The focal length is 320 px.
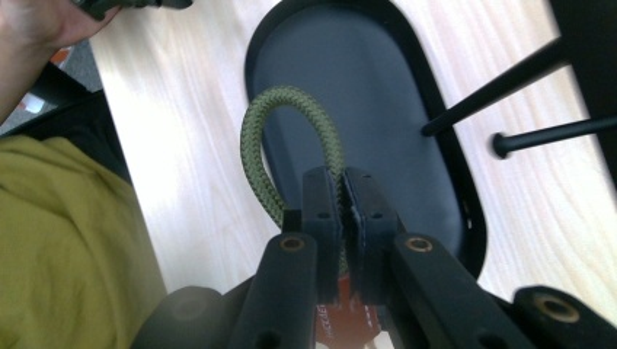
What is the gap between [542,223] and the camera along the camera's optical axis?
0.914ft

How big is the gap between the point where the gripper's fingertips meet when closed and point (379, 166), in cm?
18.0

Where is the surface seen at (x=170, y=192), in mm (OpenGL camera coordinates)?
(-127, -17, -293)

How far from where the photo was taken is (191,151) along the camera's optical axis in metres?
0.294

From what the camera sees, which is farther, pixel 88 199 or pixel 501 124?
pixel 88 199

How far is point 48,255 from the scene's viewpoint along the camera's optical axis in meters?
0.310

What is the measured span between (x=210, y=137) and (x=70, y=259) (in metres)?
0.193

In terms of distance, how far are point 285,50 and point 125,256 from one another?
0.268 meters

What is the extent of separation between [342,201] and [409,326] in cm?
4.5

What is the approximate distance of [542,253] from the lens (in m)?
0.277

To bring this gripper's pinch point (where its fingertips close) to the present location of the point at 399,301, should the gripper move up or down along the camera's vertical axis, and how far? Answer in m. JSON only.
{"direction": "down", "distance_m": 0.023}

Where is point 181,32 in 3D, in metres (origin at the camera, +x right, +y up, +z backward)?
(-0.121, 0.135, -0.300)

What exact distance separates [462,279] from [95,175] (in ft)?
1.301

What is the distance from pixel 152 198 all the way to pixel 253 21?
0.630 feet

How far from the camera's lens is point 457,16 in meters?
0.290

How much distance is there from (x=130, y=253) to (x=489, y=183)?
0.363 metres

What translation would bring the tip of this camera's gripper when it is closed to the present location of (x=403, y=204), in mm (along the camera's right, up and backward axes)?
(76, -20, -168)

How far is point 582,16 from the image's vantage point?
0.346 feet

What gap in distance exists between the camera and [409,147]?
28.3cm

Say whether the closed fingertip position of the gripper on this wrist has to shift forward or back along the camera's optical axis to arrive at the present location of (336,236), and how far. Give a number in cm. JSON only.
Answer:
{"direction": "back", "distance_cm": 3.4}

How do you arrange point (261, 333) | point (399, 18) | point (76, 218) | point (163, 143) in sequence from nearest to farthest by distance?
1. point (261, 333)
2. point (399, 18)
3. point (163, 143)
4. point (76, 218)

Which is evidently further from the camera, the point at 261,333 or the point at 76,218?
the point at 76,218

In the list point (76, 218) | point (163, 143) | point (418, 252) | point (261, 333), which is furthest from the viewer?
point (76, 218)

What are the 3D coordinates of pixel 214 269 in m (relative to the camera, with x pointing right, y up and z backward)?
(-0.085, -0.087, -0.288)

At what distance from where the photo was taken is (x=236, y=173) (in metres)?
0.291

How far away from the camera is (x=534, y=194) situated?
0.280 metres

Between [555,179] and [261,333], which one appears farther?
[555,179]
